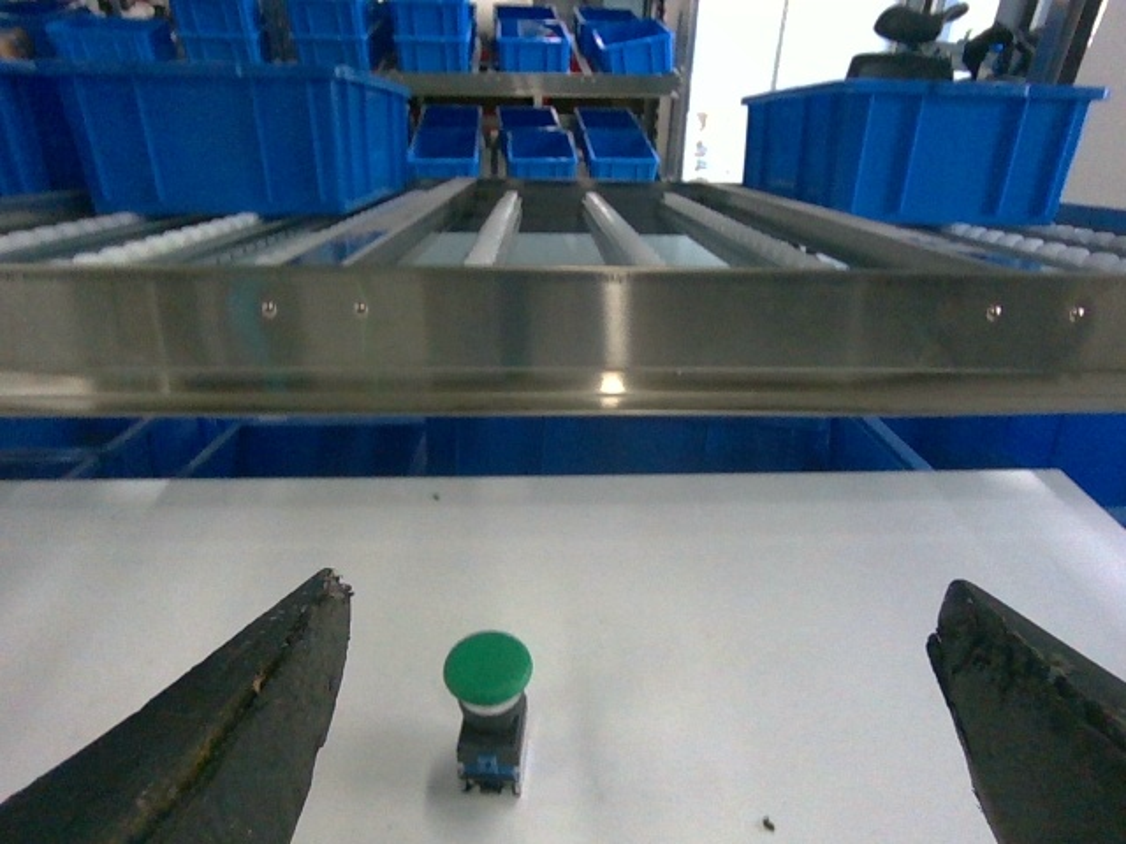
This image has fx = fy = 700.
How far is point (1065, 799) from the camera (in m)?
0.075
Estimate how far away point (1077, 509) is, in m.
0.535
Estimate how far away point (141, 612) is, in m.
0.418
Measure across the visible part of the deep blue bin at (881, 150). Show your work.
Physical span ≈ 49.7 cm
Endpoints: (747, 147), (1072, 156)
Apparent span = √((1072 - 747)² + (156 - 147)²) = 325 px
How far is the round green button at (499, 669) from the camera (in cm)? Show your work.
Physical span ≈ 3.7 cm
Endpoints: (444, 669), (532, 669)
Apparent span = 532 - 444 = 88 px
Depth = focal length · physical span / apparent span = 700 · 3.7 / 88 = 29.4 cm
